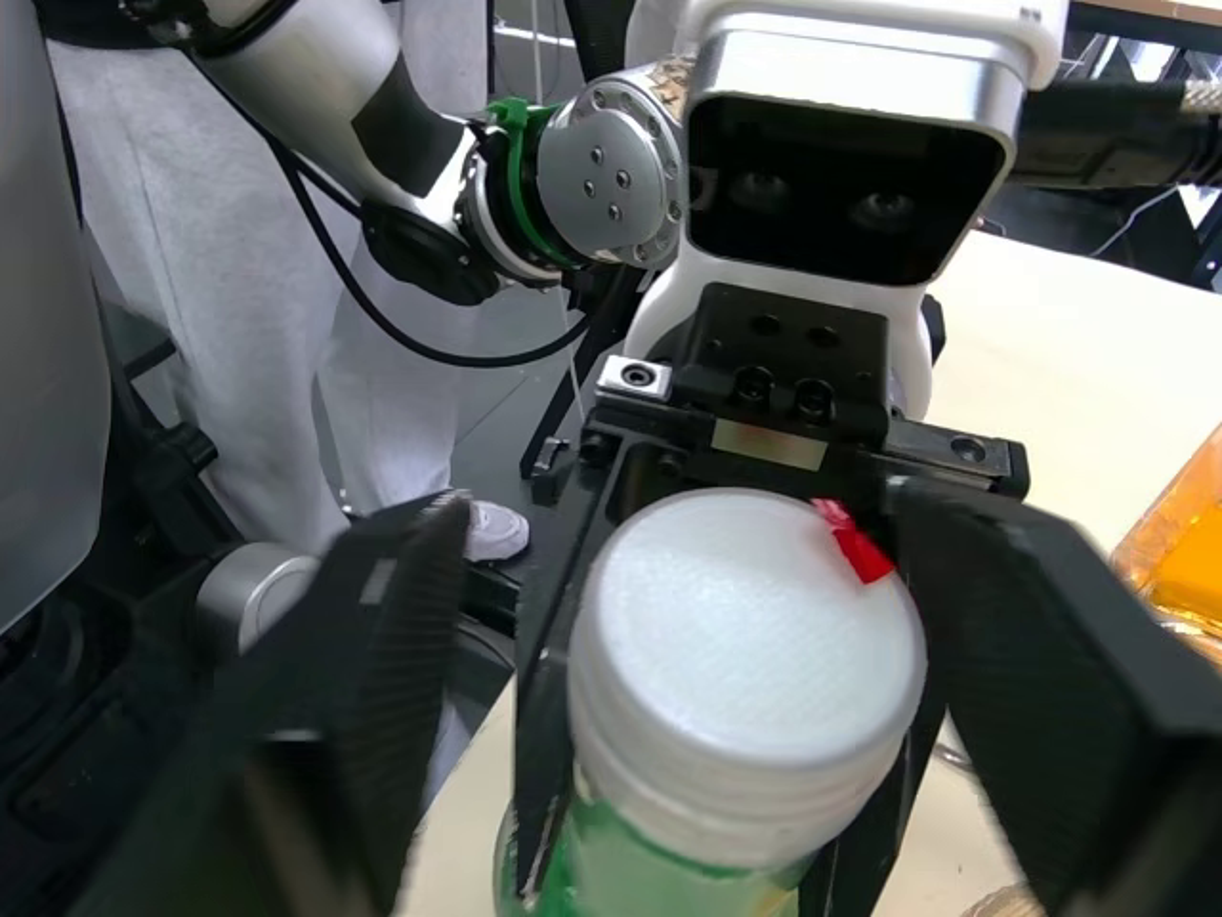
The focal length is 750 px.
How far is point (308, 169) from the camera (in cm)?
35.4
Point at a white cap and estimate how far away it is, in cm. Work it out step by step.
Pixel: (745, 679)
Opposite edges: (592, 569), (878, 784)
Apparent size = sqrt((878 - 592)**2 + (784 - 569)**2) = 358 px
Real size ~ 3.8 cm
Distance from the camera = focal length * real size / apparent size = 750 * 3.8 / 358 = 8.0 cm
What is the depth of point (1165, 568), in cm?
31.1
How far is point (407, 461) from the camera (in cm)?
100.5
